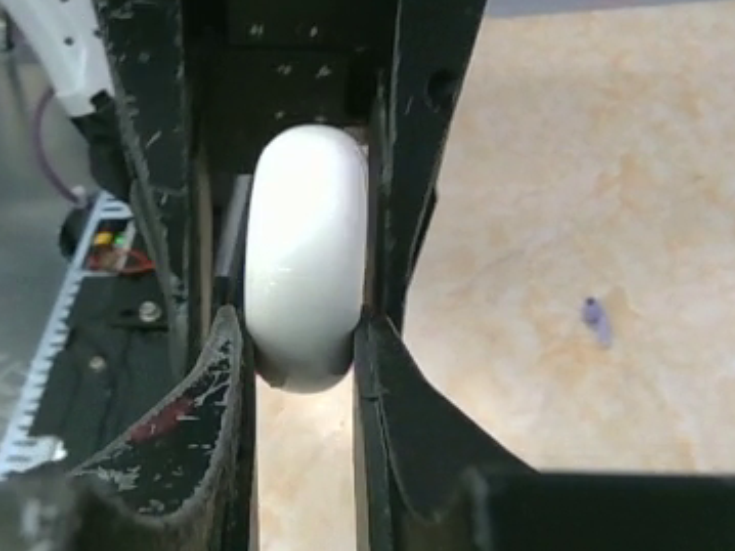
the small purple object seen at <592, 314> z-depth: 518 mm.
